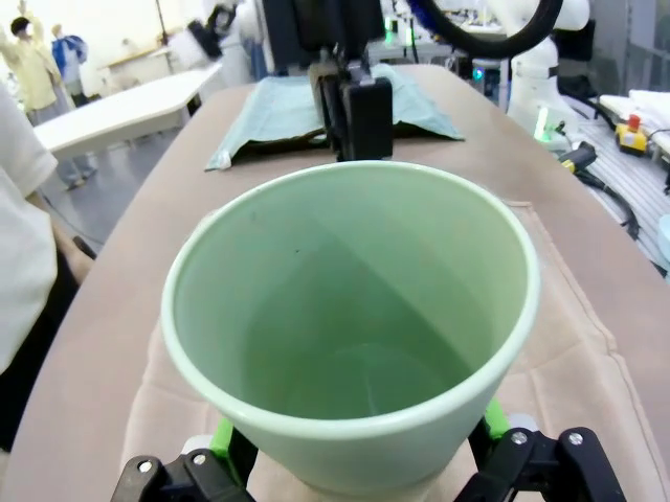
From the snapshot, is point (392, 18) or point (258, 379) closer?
point (258, 379)

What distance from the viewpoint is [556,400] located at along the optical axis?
0.645 feet

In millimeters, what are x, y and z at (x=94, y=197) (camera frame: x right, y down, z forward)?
(-2062, -517, 2825)

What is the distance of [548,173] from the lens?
0.425 meters

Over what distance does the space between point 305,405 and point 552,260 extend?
268 millimetres

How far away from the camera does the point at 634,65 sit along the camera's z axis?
240.7 cm

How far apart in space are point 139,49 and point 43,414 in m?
5.338

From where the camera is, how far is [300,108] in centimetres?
65.1

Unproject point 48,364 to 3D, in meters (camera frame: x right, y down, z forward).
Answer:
(-0.262, 0.099, 0.272)

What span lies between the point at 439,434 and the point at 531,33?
33.4cm

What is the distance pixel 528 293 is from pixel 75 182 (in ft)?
13.608

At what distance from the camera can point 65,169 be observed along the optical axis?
3.070 meters

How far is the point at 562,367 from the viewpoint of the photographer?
0.677 feet

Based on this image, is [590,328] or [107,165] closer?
[590,328]

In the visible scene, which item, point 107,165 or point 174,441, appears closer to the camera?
point 174,441

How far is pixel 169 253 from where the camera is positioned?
37.8cm

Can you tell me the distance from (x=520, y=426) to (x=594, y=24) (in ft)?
10.355

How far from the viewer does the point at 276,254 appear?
0.130 meters

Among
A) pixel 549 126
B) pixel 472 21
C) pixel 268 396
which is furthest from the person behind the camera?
pixel 472 21

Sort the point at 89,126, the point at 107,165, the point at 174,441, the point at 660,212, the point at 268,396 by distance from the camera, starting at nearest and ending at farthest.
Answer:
the point at 268,396 < the point at 174,441 < the point at 660,212 < the point at 89,126 < the point at 107,165

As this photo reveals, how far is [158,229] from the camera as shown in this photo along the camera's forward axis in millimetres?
417

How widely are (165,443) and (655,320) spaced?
0.386 metres

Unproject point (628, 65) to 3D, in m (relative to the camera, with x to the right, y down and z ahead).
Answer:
(2.784, -1.806, 2.463)
